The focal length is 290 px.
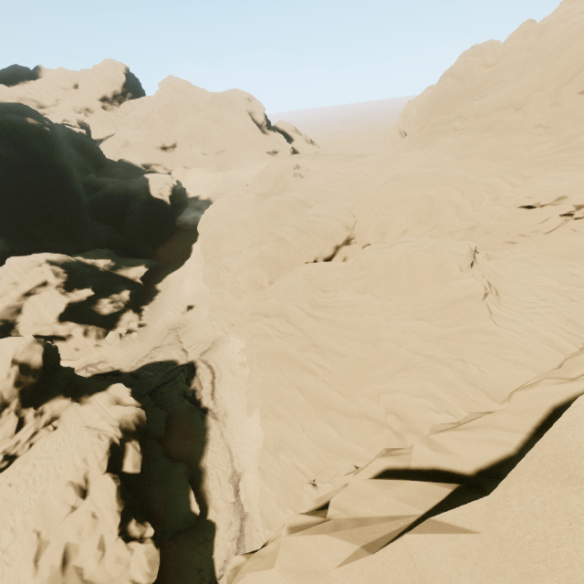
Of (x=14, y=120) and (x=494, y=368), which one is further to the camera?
(x=14, y=120)

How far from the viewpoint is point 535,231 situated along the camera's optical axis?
63.8 feet

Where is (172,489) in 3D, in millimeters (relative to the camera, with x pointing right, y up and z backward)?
(-8649, -14240, -21047)

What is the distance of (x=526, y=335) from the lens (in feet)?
43.4

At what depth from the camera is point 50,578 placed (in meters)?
14.1

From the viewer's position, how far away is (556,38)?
2097cm

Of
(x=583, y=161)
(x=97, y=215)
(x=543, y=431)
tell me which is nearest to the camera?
(x=543, y=431)

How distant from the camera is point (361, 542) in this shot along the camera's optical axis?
4480mm

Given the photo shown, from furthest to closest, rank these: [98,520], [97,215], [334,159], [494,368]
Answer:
[334,159] → [97,215] → [98,520] → [494,368]

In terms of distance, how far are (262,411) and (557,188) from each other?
25829 mm

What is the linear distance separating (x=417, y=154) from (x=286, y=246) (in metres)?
13.5

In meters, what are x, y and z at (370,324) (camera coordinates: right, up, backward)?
(4.93, -2.05, -18.44)

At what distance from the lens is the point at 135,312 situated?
4119 centimetres

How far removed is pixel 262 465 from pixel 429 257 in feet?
61.1

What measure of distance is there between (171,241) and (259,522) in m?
51.0

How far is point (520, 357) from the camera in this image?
489 inches

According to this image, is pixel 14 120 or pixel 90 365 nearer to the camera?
pixel 90 365

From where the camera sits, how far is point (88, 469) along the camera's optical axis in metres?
18.2

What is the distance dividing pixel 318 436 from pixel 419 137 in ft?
87.7

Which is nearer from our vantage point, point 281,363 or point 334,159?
point 281,363

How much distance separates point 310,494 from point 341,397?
544cm

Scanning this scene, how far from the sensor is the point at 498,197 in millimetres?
20703

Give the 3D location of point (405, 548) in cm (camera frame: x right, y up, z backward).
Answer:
(128, -289, -329)
